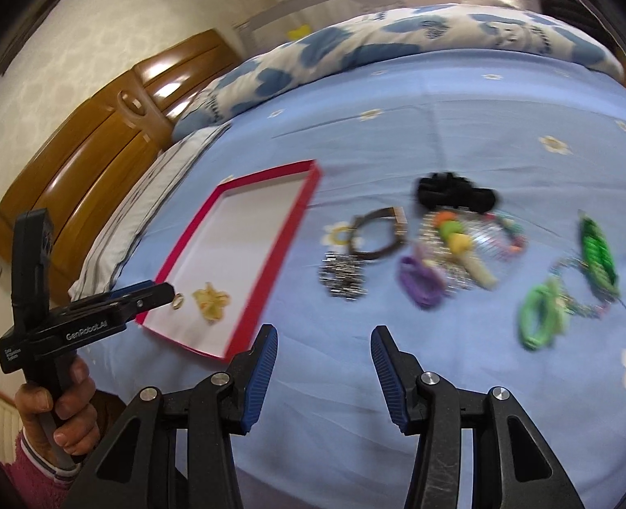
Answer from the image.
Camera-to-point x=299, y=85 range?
Somewhere near 759 millimeters.
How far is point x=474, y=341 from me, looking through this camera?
Approximately 143 millimeters.
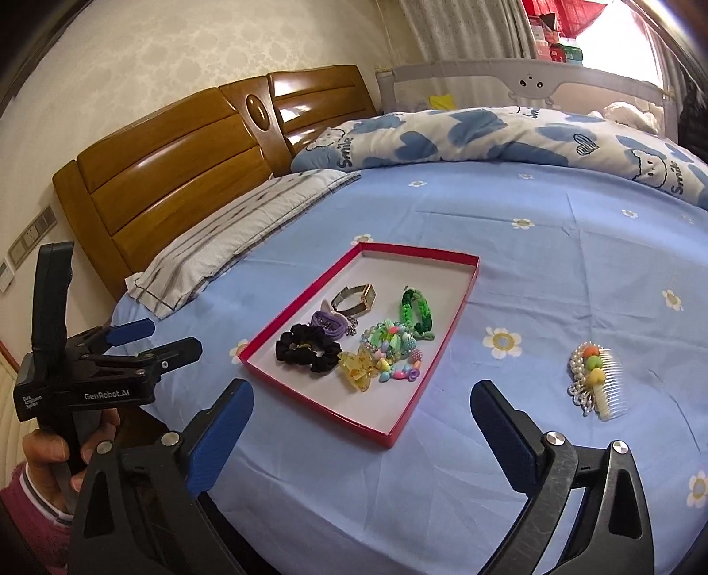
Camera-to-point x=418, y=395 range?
Somewhere near 231 millimeters.
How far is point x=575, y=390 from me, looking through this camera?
Approximately 195 millimeters.
